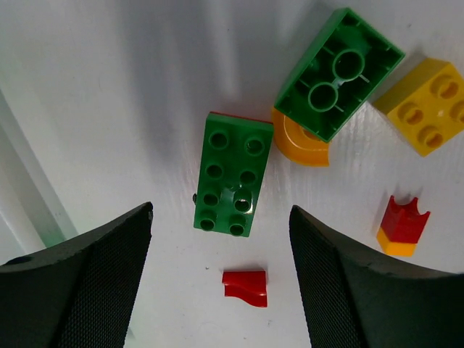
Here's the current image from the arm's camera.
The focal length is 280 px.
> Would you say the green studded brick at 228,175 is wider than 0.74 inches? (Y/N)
Y.
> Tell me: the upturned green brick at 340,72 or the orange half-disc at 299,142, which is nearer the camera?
The upturned green brick.
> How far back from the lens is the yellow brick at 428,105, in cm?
12.5 centimeters.
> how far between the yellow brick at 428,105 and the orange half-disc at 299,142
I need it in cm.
5.9 centimeters.
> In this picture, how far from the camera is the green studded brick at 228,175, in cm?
13.8 centimeters.
